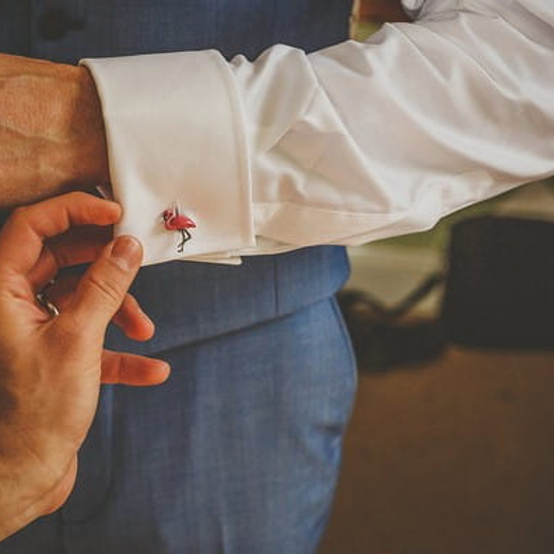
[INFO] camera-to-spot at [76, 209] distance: 62.0 centimeters
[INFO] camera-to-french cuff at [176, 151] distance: 63.5 centimeters
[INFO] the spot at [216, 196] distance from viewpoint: 64.4 centimeters
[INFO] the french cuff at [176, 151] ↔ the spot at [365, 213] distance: 10.4 centimeters
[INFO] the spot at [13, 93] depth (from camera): 62.0 centimeters
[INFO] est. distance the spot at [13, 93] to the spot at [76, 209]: 6.5 centimeters
